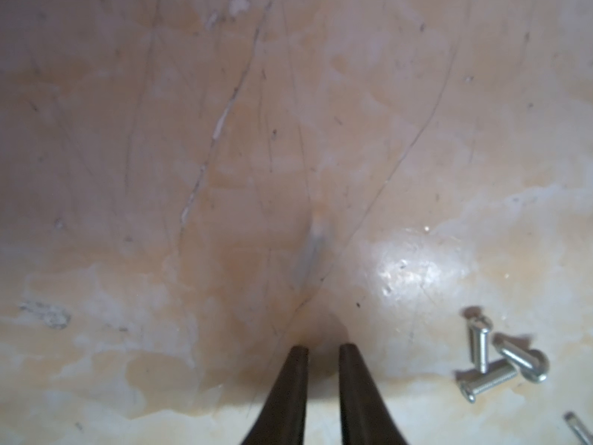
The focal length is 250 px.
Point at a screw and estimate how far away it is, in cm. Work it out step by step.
Position in the image: (502, 372)
Edges: (462, 394), (511, 364)
Apparent size = sqrt((511 - 462)^2 + (394 - 364)^2) = 57 px
Actual size ≈ 2.3 cm
Distance = focal length * actual size / apparent size = 250 * 2.3 / 57 = 10.1 cm
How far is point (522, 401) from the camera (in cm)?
10.6
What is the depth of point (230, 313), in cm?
9.3
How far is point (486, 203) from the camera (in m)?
0.088
